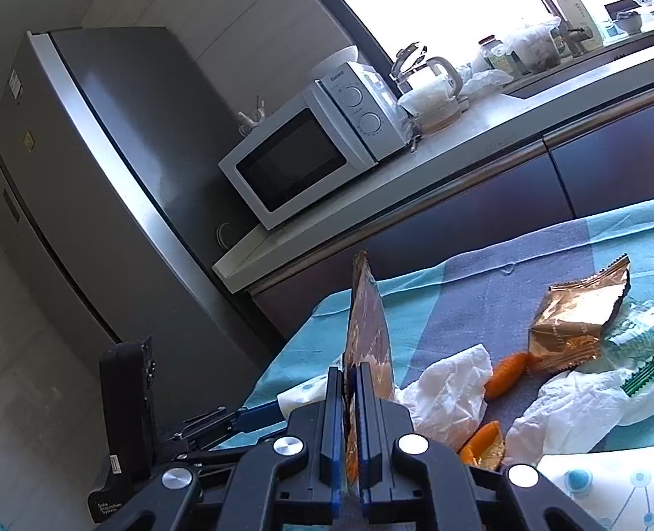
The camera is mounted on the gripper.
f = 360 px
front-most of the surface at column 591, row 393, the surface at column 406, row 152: the surface at column 591, row 393
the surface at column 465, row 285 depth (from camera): 35 cm
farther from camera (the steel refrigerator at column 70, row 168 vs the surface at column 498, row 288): the steel refrigerator at column 70, row 168
